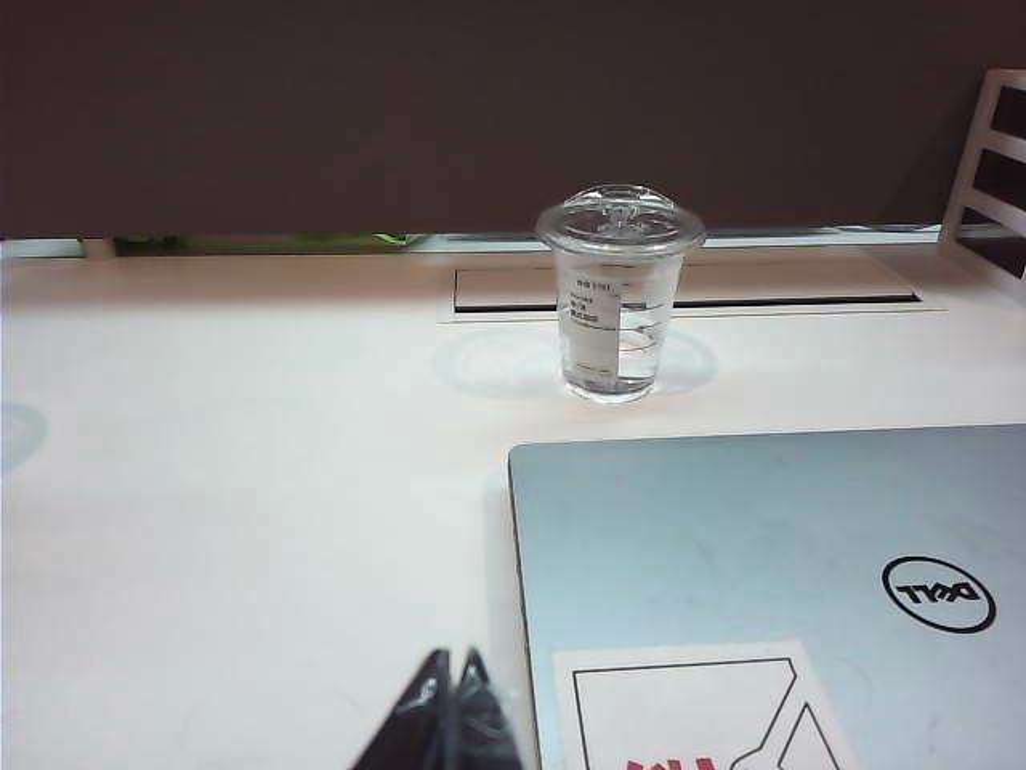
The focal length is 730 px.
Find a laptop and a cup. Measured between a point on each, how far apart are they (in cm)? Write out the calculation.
Laptop: at (818, 589), depth ~ 28.5 cm
Cup: at (618, 239), depth ~ 39.2 cm
Offset across the image ~ 17.1 cm
Depth offset = 39.2 - 28.5 = 10.7 cm
Distance = sqrt(offset across the image**2 + depth offset**2) = sqrt(17.1**2 + 10.7**2) = 20.2 cm
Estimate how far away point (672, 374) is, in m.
0.48
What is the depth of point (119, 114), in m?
0.60
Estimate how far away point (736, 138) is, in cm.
63.0
